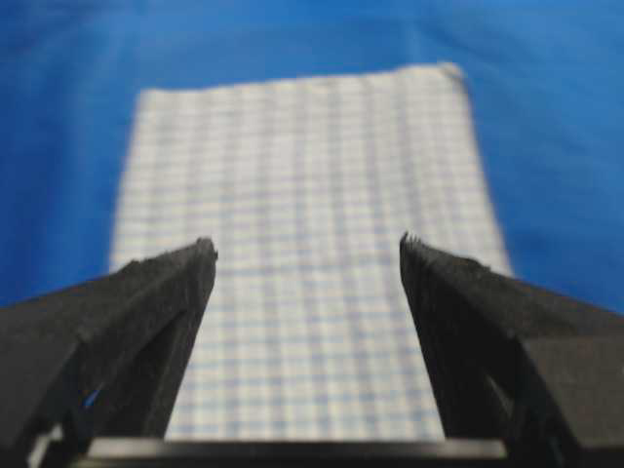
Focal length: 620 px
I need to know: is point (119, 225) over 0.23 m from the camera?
yes
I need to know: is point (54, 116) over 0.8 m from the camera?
no
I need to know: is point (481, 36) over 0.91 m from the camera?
no
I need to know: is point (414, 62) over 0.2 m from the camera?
yes
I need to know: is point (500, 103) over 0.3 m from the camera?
yes
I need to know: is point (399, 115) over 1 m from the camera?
no
